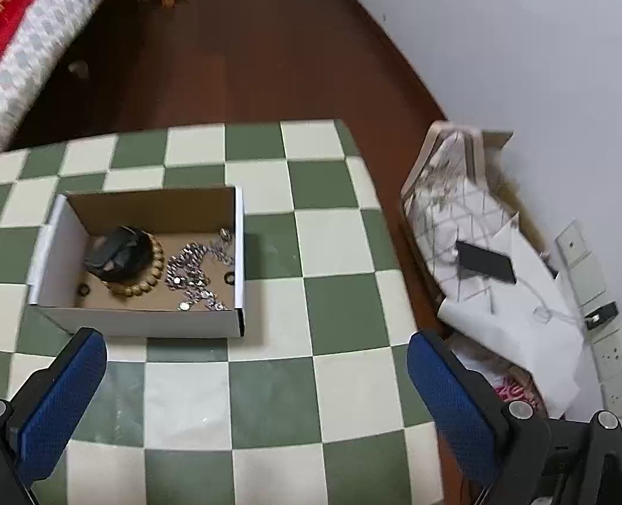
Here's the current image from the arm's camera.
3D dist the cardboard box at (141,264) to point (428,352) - 0.31 m
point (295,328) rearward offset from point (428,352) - 0.23 m
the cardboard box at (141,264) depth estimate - 0.33 m
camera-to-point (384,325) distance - 0.35 m
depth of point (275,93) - 1.23 m
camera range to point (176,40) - 1.39 m
